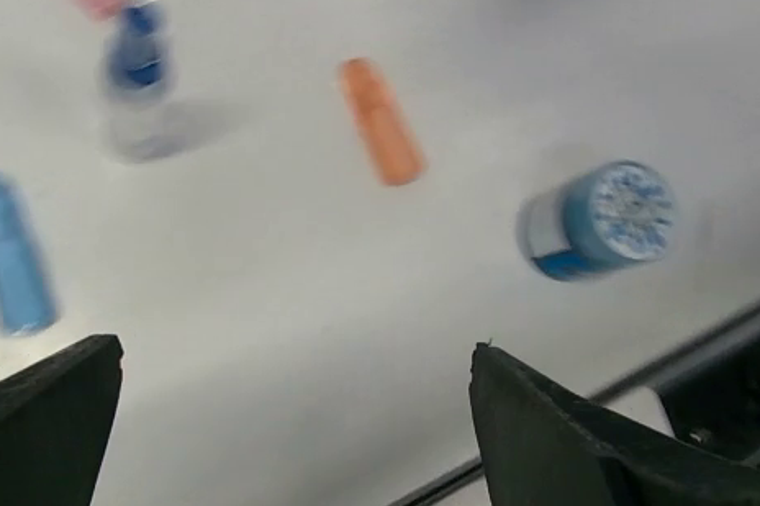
**Question:** How much more forward travel do the fingers need to be level with the blue-capped bottle near column 138, row 81 (cm)? Roughly is fine.
**Answer:** 16

**Question:** how far do the fingers have to go forward to get to the orange pen near column 392, row 146
Give it in cm. Roughly is fine.
**Answer:** 24

**Question:** lateral delta fingertips to the blue-capped bottle near column 138, row 81
Give it in cm. Roughly is fine. Use signs: + is right.
**Answer:** -7

**Question:** The orange pen near column 392, row 146, left or right of the fingertips, and how much (cm)? Roughly is fine. Positive means right.
**Answer:** 5

